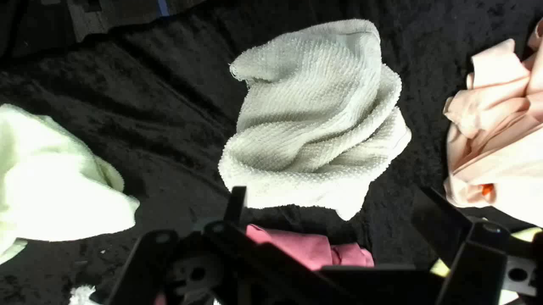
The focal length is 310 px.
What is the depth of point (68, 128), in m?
0.33
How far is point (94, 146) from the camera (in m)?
0.34
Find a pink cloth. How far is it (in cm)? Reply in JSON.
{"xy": [493, 111], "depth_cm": 33.6}
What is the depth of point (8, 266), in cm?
39.4
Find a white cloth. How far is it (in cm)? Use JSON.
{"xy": [323, 134], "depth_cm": 29.9}
